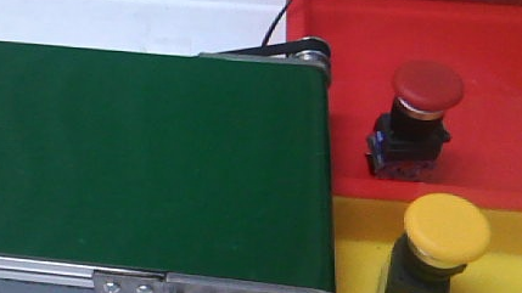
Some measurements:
need width of the red button at (427, 85)
In centimetres, please.

3.6 cm.

The red button at (427, 85) or the red tray at (487, 16), which one's closer?

The red button.

Please work out how wide the yellow button at (445, 226) is. In centimetres, please.

3.7 cm.

